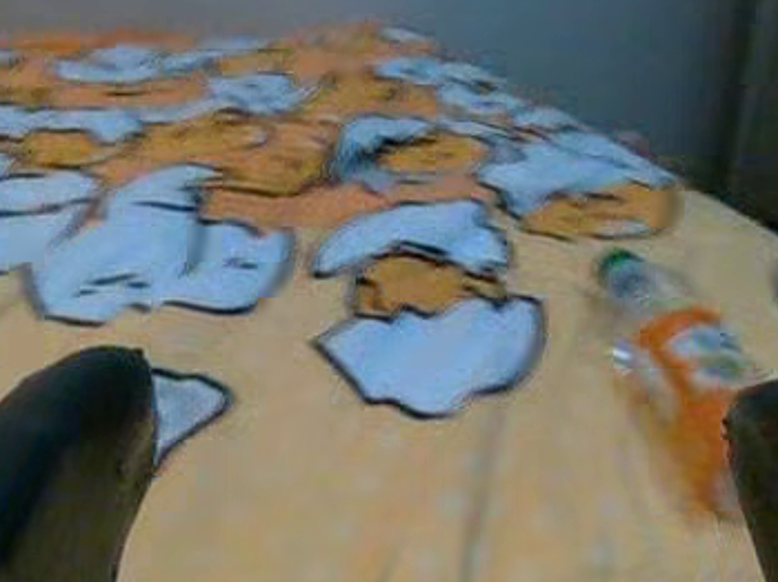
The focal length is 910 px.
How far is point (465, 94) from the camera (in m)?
0.944
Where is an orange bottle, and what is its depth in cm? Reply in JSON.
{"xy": [672, 345], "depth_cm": 41.6}
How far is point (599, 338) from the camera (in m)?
0.478
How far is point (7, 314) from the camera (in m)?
0.521
